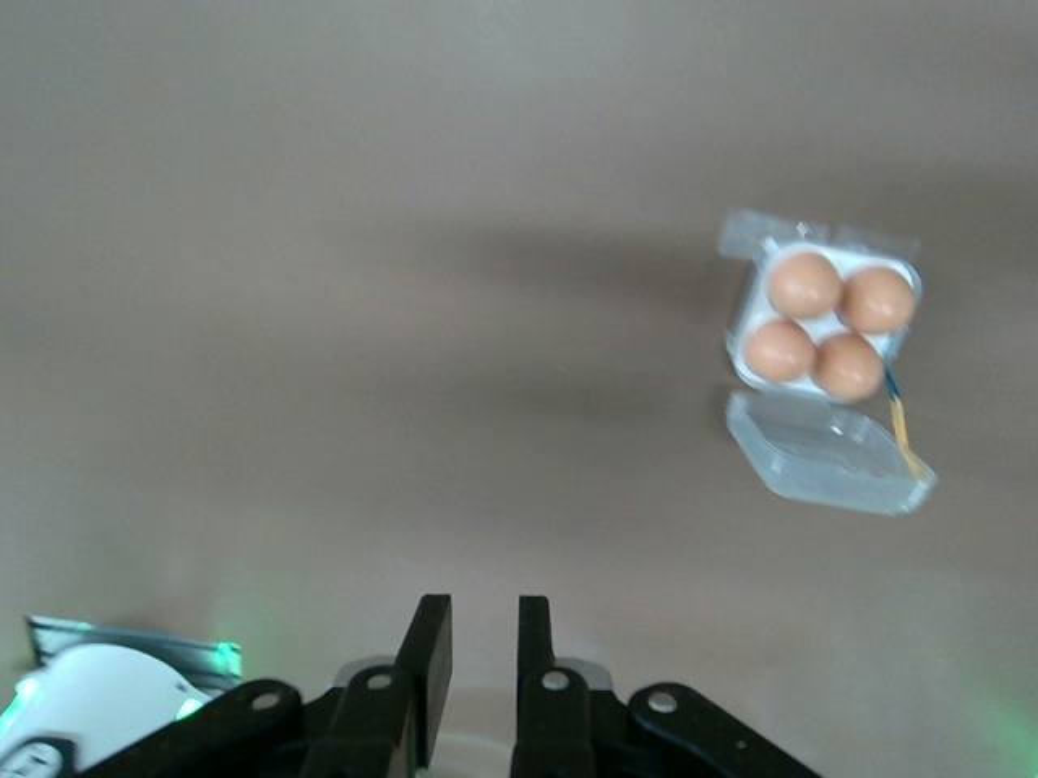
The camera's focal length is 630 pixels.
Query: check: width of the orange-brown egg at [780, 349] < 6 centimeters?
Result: Yes.
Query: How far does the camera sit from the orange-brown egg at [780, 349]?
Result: 39.6 centimeters.
